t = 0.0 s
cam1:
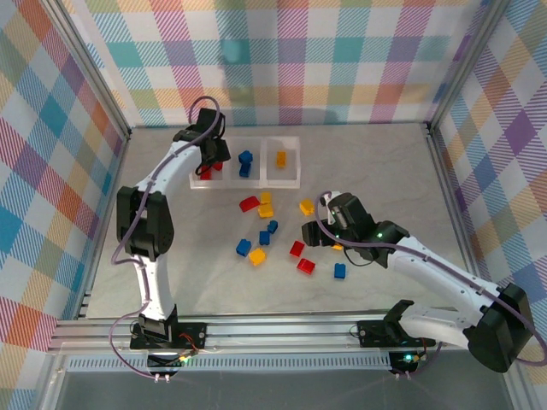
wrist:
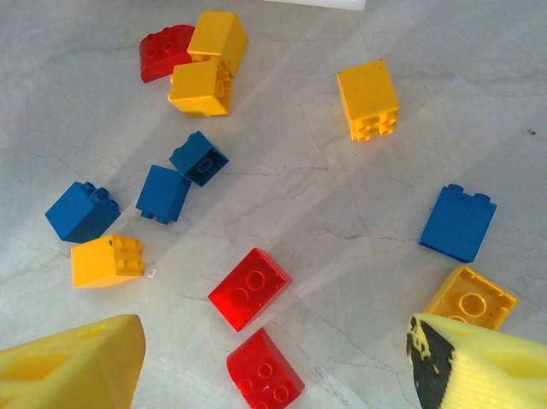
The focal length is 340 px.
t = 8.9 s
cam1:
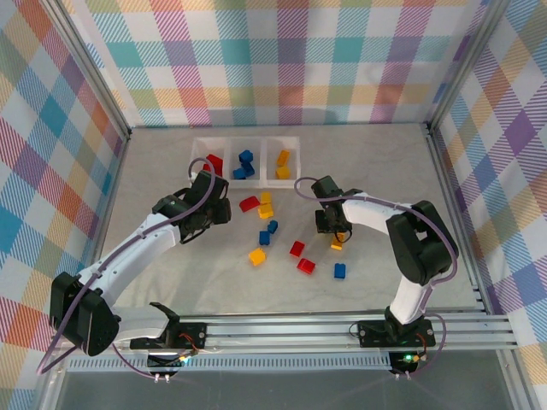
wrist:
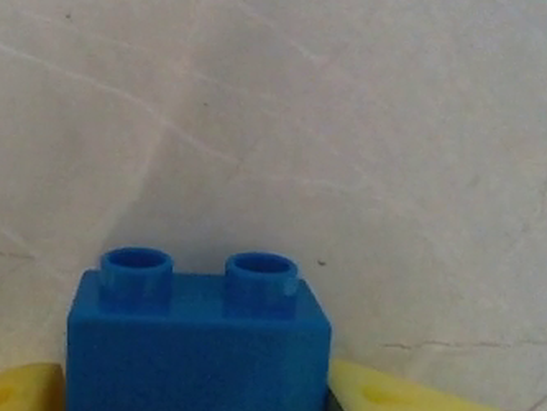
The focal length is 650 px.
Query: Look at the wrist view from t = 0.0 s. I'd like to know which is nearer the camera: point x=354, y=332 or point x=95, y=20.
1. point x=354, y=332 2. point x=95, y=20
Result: 1
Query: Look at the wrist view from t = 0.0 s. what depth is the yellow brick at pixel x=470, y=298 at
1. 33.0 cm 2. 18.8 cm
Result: 2
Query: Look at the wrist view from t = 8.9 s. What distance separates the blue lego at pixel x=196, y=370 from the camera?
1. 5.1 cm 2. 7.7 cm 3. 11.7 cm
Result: 2
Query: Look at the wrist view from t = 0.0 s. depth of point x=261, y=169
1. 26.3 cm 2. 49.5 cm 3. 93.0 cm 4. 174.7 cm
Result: 1
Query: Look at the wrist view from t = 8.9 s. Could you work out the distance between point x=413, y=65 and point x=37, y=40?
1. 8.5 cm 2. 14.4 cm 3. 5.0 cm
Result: 3
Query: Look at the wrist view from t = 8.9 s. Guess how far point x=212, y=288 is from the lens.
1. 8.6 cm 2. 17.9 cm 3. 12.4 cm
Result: 1
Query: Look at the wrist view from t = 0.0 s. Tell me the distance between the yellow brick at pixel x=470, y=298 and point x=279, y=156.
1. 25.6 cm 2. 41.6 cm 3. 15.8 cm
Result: 3
